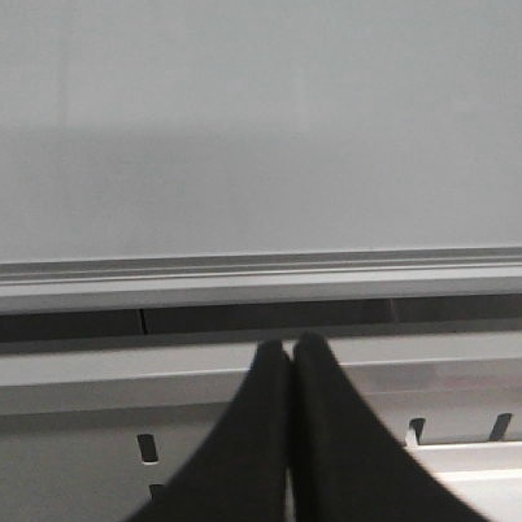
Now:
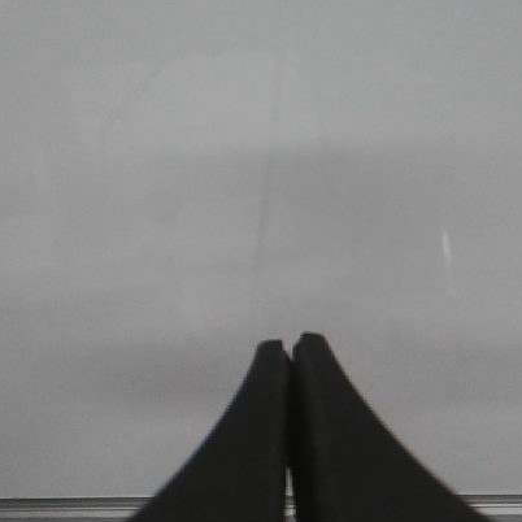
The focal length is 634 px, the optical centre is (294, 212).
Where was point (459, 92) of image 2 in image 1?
out of view
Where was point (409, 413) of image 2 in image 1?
[237, 159]
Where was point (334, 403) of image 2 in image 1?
on the gripper
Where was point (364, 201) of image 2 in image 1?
out of view
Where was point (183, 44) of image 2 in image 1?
out of view
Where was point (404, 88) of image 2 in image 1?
out of view
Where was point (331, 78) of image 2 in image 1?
out of view
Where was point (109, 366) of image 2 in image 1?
out of view
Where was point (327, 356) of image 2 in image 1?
on the gripper
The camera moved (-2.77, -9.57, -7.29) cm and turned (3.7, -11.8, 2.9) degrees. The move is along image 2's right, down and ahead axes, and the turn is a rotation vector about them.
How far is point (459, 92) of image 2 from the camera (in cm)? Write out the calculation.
Same point in image 1: out of view, so can't triangulate
Depth ≈ 26.2 cm
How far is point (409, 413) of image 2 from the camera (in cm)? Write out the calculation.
Same point in image 1: (237, 159)
Lens distortion: small
Without the rotation = (237, 159) rotated by (-3.7, 11.8, -2.9) degrees = (366, 200)
Disparity in y = 200 - 413 = -213 px
Pixels from centre = 200 - 212 = -12 px
Depth = (focal length · move down - pixels from centre · move ahead) / disparity = (634 · (-9.57) - (-12) · (-7.29)) / (-213) = (-6067.38 - 87.48) / (-213) = -6154.86 / (-213) = 28.9 cm
